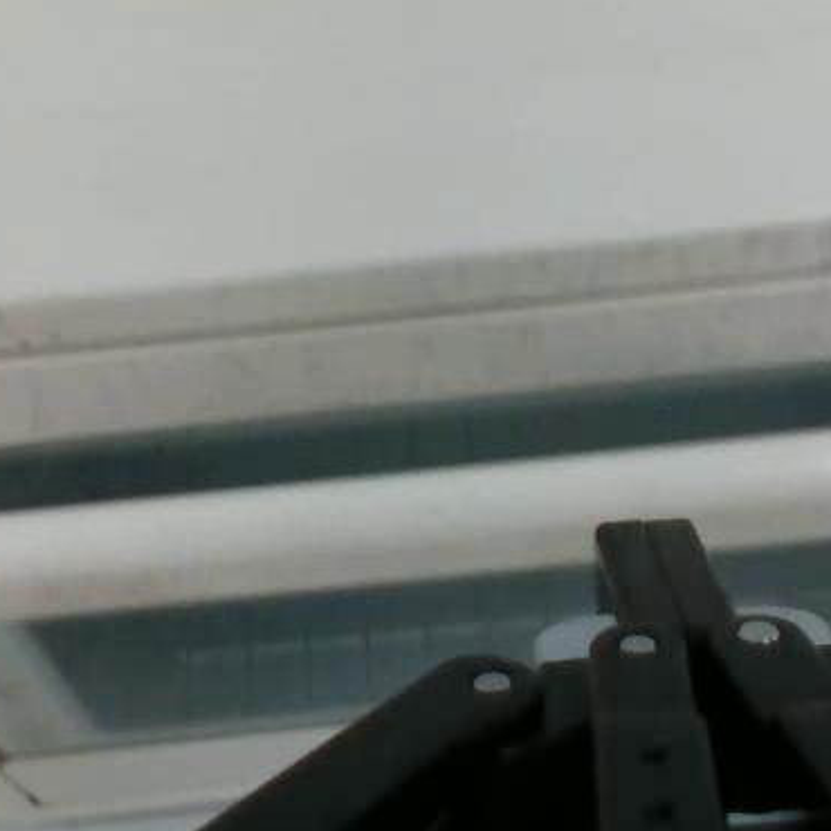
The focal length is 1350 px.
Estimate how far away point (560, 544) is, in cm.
25.4
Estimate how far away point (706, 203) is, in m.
0.260
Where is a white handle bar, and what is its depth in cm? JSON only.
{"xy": [394, 513], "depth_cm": 25.0}
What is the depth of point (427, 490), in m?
0.252
